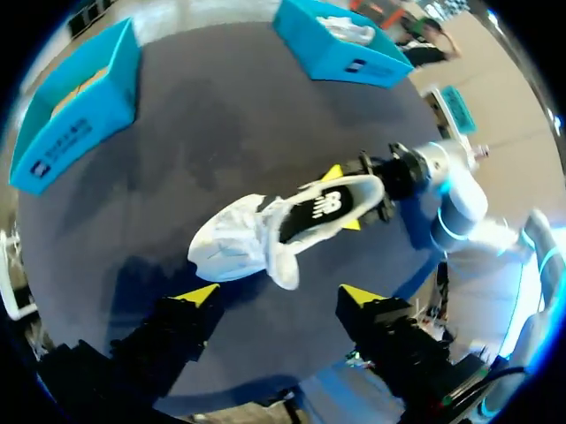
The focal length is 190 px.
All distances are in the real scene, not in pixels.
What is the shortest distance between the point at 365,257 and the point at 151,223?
1.352ft

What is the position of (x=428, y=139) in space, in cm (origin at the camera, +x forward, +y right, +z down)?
(50.9, 57.0, -30.0)

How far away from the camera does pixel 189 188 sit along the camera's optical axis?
0.907ft

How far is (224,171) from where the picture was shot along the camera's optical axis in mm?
295

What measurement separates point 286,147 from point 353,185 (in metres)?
0.142

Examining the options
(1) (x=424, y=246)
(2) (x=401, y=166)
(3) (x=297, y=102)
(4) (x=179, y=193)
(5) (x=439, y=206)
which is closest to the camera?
(2) (x=401, y=166)

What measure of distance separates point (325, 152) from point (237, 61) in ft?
0.995

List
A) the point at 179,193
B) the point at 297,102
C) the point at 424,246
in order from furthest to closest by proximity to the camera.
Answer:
the point at 424,246 → the point at 297,102 → the point at 179,193

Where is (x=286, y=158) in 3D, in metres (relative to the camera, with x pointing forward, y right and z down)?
(0.328, 0.009, -0.105)

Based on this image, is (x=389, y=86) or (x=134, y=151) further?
(x=389, y=86)

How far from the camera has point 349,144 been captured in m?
0.375

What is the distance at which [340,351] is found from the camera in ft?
1.076

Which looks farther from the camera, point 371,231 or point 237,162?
point 371,231

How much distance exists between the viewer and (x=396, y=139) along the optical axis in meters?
0.435

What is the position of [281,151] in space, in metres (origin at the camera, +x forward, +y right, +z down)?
(0.327, 0.001, -0.119)

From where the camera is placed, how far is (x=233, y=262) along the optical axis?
0.734ft

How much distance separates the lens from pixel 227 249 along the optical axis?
22.1 centimetres

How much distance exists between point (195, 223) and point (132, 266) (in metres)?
0.143

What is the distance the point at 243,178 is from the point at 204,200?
0.074 metres

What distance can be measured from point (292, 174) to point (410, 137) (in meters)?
0.463

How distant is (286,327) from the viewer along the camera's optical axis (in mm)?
301

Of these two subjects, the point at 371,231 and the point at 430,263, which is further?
the point at 430,263

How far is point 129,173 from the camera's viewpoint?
243mm
